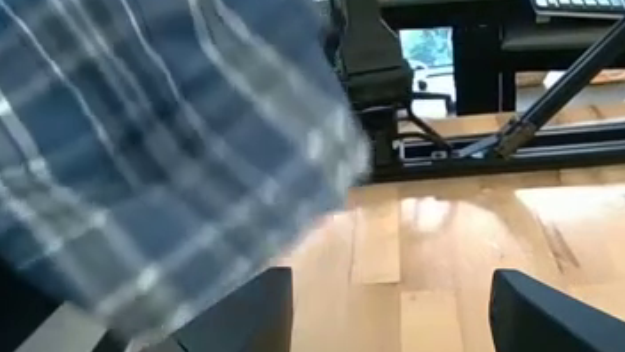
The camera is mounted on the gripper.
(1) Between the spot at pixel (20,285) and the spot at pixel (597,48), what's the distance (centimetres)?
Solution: 59.4 centimetres
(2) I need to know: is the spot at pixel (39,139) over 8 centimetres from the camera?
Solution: yes
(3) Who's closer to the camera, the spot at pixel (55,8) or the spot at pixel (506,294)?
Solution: the spot at pixel (506,294)
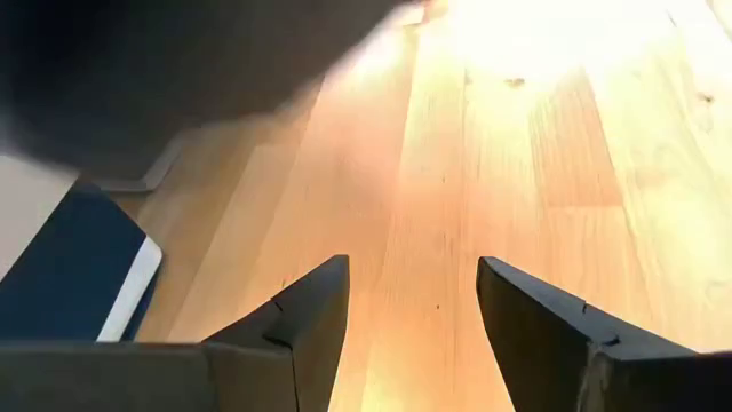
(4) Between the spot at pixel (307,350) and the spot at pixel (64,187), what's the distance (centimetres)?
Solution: 22.2 centimetres
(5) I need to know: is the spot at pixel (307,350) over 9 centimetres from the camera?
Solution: no
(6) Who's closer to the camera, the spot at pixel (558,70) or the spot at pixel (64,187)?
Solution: the spot at pixel (64,187)
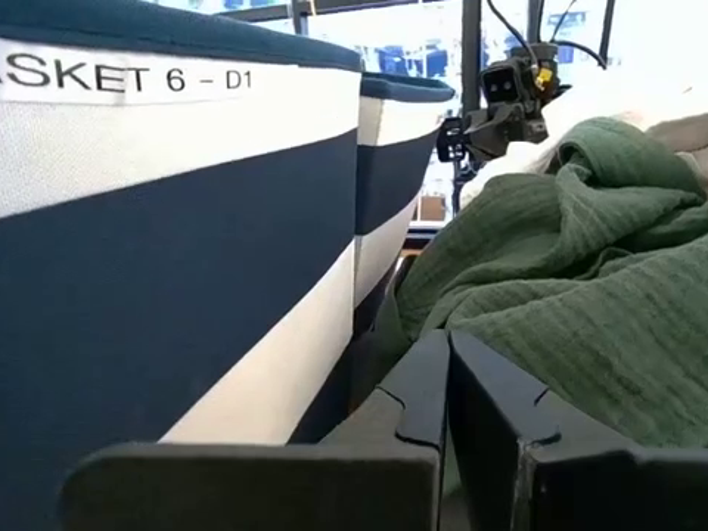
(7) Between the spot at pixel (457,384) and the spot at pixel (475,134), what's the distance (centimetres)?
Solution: 49.6 centimetres
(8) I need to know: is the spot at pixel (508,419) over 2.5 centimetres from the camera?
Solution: yes
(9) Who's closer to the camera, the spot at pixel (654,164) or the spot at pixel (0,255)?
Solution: the spot at pixel (0,255)
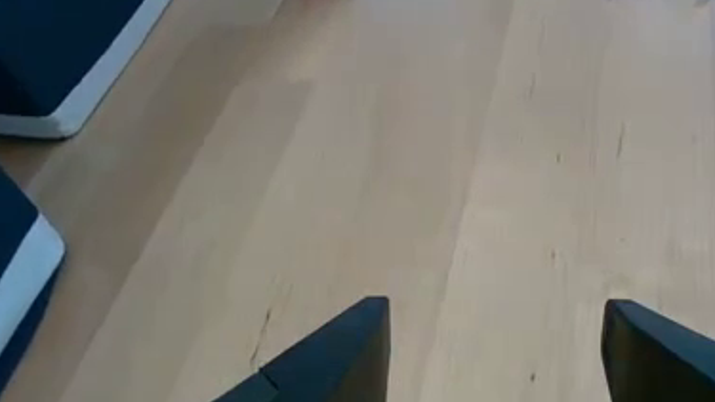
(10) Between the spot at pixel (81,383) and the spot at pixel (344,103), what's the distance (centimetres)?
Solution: 16.9 centimetres
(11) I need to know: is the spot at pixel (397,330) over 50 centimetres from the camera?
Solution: no
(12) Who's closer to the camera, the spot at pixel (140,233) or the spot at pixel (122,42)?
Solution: the spot at pixel (140,233)
